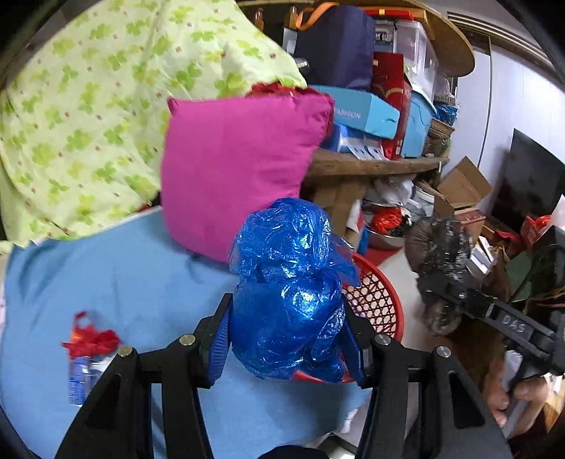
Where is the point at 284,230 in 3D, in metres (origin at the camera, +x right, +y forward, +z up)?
(0.001, 0.100, 0.006)

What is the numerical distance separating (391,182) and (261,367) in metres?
1.195

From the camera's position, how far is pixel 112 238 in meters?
0.539

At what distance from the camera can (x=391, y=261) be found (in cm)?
125.3

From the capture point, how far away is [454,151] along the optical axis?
1.484 metres

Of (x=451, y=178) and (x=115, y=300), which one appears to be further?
(x=451, y=178)

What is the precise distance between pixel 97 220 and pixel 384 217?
4.692ft

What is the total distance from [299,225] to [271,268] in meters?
0.024

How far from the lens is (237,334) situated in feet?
0.303

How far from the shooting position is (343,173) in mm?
496

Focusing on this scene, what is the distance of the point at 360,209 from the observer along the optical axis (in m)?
0.875

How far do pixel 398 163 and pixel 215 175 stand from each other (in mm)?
661

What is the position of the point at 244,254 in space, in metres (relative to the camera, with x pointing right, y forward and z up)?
(-0.017, 0.101, -0.006)

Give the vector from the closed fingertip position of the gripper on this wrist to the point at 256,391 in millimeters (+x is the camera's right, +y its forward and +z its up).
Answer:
(-40, 145, -193)

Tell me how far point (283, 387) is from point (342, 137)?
22.89 inches

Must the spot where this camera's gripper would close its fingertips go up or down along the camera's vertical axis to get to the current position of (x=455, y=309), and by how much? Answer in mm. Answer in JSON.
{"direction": "down", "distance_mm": 24}

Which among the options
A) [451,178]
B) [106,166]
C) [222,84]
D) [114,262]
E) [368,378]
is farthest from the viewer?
[451,178]

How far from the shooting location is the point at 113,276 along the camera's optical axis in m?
0.409

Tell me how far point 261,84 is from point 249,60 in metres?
0.135

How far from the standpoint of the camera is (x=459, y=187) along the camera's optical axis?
4.377ft

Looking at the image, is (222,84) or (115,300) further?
(222,84)

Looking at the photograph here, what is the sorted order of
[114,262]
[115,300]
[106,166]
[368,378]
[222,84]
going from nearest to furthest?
1. [368,378]
2. [115,300]
3. [114,262]
4. [222,84]
5. [106,166]

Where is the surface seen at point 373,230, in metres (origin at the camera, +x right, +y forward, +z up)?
(0.549, 1.220, 0.077)

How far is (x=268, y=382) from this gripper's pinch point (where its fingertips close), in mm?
245

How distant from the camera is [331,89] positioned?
1.648 ft

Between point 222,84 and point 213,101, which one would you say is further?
point 222,84

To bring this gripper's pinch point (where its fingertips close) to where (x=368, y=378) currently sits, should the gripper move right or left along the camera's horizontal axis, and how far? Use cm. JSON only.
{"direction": "right", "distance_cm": 3.1}
